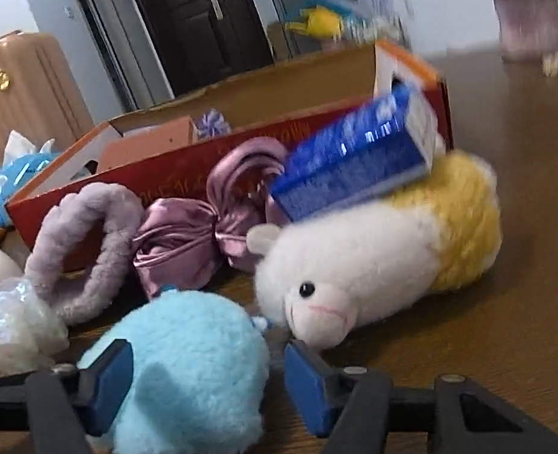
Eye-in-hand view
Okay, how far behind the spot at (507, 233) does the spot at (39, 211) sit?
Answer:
7.3 cm
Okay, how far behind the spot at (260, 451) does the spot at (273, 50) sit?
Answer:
400.3 cm
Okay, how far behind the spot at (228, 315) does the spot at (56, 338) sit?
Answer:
3.6 cm
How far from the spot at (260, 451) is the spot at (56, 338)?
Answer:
12.8 cm
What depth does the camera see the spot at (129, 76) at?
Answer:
373.3 cm
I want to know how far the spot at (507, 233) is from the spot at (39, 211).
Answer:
30.8 cm
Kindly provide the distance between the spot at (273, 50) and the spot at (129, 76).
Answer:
141.0 cm
